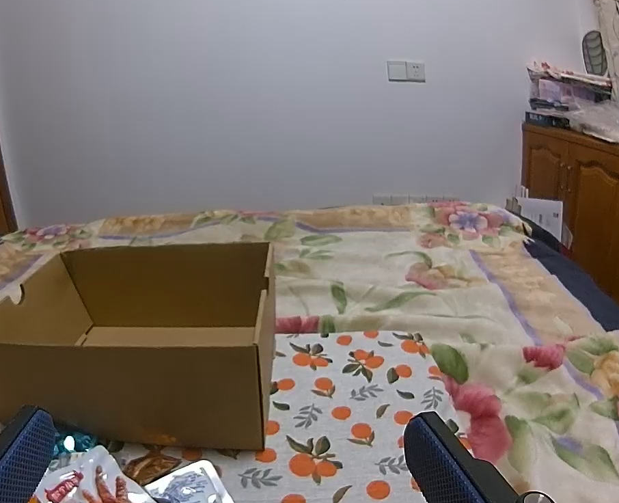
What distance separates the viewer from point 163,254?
534 millimetres

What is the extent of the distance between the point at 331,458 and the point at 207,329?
278mm

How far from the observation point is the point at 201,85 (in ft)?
5.625

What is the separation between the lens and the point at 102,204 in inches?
73.45

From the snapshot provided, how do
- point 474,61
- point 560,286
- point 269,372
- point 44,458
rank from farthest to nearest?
point 474,61 > point 560,286 > point 269,372 > point 44,458

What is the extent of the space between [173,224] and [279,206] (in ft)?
2.913

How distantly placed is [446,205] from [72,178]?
168.4cm

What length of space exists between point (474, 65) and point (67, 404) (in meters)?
2.001

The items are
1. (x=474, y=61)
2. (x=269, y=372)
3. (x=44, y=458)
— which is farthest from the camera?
(x=474, y=61)

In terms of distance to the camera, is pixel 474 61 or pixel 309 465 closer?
pixel 309 465

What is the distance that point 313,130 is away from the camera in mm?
1818

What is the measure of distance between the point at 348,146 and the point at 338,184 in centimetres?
18.0

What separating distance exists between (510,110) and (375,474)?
1938mm

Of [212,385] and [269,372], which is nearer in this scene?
[212,385]

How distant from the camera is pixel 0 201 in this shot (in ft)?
5.518

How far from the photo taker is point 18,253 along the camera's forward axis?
2.892 feet

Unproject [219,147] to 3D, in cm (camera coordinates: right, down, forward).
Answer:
(-38.9, -47.2, 181.7)

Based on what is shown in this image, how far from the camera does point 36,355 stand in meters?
0.313

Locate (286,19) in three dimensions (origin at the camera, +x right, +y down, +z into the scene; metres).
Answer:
(-0.056, -1.012, 1.638)

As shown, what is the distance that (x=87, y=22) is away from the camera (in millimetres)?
1542

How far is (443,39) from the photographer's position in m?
1.686

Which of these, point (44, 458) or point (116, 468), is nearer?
point (44, 458)

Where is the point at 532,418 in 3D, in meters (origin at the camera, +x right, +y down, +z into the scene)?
(0.268, 0.181, 0.412)
